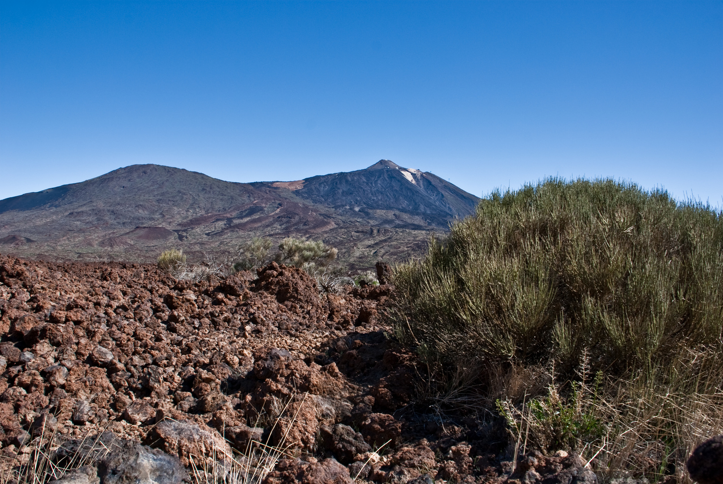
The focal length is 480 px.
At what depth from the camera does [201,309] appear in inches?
191

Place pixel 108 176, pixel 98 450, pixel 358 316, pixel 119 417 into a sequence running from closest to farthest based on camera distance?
pixel 98 450 → pixel 119 417 → pixel 358 316 → pixel 108 176

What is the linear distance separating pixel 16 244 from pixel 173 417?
39.5 metres

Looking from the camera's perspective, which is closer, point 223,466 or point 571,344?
point 223,466

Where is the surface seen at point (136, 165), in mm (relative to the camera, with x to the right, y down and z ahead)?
(-33710, -11449, 72062)

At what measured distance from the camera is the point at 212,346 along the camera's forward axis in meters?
4.12

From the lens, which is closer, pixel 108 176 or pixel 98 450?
pixel 98 450

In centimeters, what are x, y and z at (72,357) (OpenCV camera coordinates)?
(-214, 86, 356)

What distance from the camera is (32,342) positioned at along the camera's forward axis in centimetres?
369

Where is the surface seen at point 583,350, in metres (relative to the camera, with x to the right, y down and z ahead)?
(1.31, 0.64, 2.85)

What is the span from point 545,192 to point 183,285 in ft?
14.3

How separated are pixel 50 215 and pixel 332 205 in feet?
113

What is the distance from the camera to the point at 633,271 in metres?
3.13

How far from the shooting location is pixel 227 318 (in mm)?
4785

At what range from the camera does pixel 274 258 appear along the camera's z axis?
14.1 metres

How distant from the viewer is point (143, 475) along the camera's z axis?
236 centimetres

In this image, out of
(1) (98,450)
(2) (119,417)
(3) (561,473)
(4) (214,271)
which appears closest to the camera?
(3) (561,473)

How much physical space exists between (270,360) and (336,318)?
5.37 ft

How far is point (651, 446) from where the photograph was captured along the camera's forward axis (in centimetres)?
236

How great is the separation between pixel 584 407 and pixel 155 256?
26.6 meters

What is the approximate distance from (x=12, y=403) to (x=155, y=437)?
41.3 inches

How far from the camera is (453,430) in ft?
9.18
